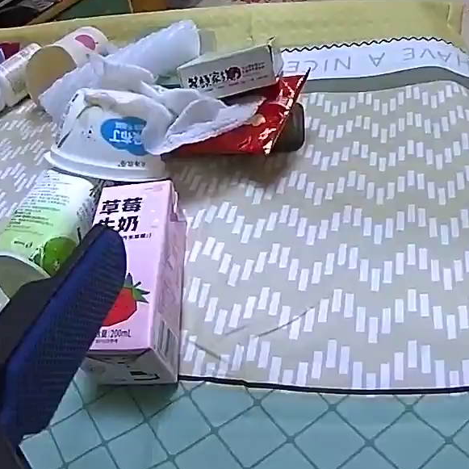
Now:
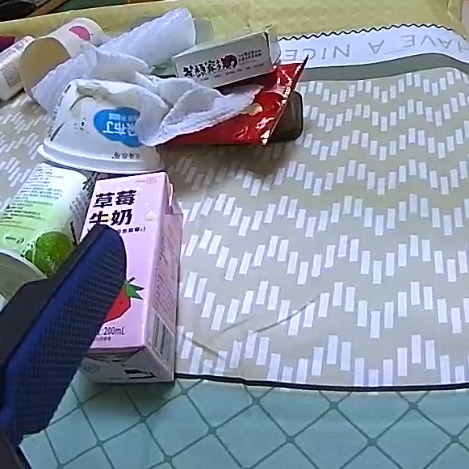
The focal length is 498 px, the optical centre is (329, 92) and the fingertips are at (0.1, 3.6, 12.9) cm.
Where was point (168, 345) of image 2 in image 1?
[172, 347]
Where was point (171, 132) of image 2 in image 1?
[176, 142]
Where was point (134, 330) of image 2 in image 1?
[140, 333]
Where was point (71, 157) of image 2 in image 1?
[78, 164]
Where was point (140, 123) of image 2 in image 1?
[146, 132]
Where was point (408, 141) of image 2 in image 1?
[406, 153]
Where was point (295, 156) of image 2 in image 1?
[296, 166]
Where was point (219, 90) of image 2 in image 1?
[223, 100]
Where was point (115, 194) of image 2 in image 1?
[121, 201]
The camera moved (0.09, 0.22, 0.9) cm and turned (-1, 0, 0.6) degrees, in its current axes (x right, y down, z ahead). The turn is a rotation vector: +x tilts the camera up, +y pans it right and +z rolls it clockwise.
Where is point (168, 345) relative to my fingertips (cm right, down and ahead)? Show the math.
Same point in image 1: (172, 347)
Lens distortion: too large to triangulate
Estimated depth: about 21.1 cm
Right of the camera: about -7.9 cm
Down from the camera: about 12.3 cm
Offset = (right, down, depth) - fingertips = (-7.9, 12.3, 21.1) - (0.1, 3.6, 12.9) = (-8.0, 8.7, 8.2) cm
Between the fingers? no
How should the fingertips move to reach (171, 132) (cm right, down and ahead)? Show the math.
Same point in image 1: (176, 142)
Lens distortion: small
Without the rotation = (176, 142) rotated by (1, 0, -0.6) degrees = (177, 135)
Parallax in x = 177 - 171 = 6 px, too small to triangulate
Estimated depth: about 30.5 cm
Right of the camera: about -10.1 cm
Down from the camera: about 2.6 cm
Offset = (right, down, depth) - fingertips = (-10.1, 2.6, 30.5) - (0.1, 3.6, 12.9) = (-10.2, -1.0, 17.6) cm
Between the fingers? no
